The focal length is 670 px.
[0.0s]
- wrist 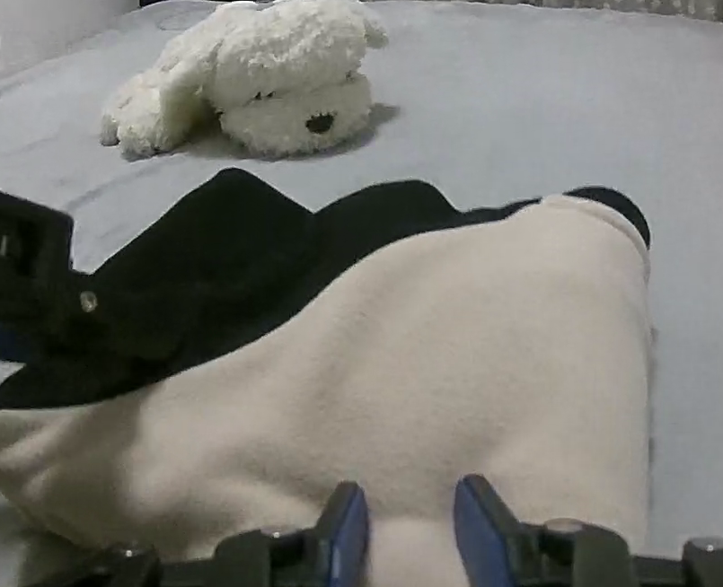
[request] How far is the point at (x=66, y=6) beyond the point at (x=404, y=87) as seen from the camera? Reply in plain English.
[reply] It's 1290 millimetres farther away.
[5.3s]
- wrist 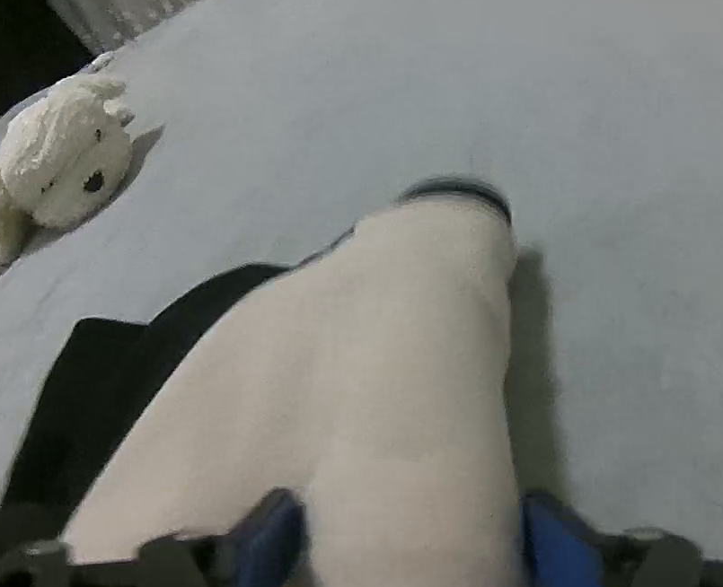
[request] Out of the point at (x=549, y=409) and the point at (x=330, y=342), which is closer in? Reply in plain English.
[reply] It looks like the point at (x=330, y=342) is nearer.
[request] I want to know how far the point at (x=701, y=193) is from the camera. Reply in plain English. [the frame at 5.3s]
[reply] About 234 millimetres from the camera.
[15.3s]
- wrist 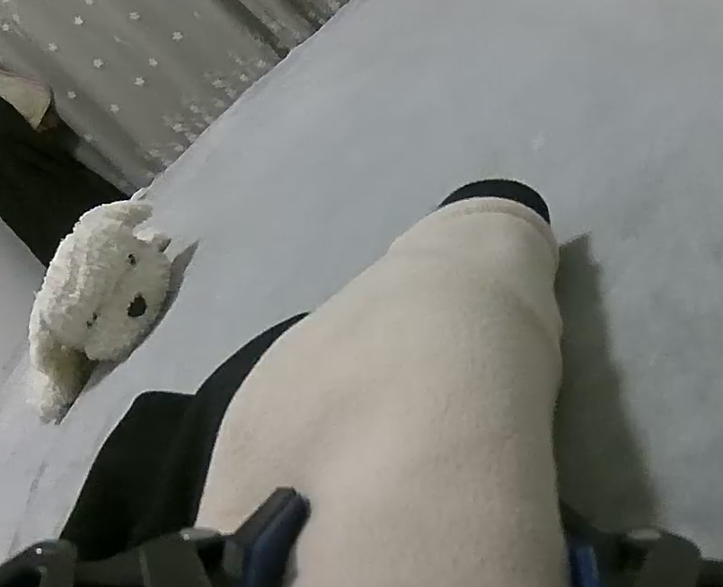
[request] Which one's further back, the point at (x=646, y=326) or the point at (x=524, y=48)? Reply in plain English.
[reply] It's the point at (x=524, y=48).
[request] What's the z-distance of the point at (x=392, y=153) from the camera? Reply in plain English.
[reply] Estimated at 419 millimetres.
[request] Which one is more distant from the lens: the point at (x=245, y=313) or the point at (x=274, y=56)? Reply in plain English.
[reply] The point at (x=274, y=56) sits farther back.
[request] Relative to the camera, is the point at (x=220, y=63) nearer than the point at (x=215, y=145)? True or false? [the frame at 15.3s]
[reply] false
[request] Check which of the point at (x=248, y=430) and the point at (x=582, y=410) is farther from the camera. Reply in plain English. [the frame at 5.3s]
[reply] The point at (x=582, y=410) is farther.
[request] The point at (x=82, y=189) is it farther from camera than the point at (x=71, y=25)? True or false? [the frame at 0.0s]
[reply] false
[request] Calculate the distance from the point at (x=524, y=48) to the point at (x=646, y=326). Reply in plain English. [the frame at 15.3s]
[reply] I get 267 millimetres.
